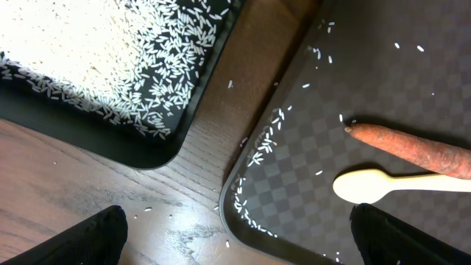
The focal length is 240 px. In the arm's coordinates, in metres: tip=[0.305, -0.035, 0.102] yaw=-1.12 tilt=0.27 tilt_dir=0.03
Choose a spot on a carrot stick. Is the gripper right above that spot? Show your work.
Carrot stick: pixel (444, 158)
Going straight down, the gripper lands at: (221, 146)
Error right in the picture ≈ 0.196 m
Error up in the picture ≈ -0.010 m
Picture right, in the arm's axes = (cos(yaw), sin(yaw)) = (cos(-1.12), sin(-1.12)) = (0.436, -0.900)
Picture up, in the arm's axes = (-sin(yaw), cos(yaw)) = (0.900, 0.436)
Move = error right × picture right + error up × picture up = 0.196 × (0.436, -0.900) + (-0.010) × (0.900, 0.436) = (0.076, -0.181) m
New position = tip + move = (0.305, -0.035) + (0.076, -0.181) = (0.381, -0.216) m
Length of the move = √(0.076² + (-0.181)²) = 0.196 m
Lined up (within 0.02 m)? 0.196 ≥ 0.02, so no
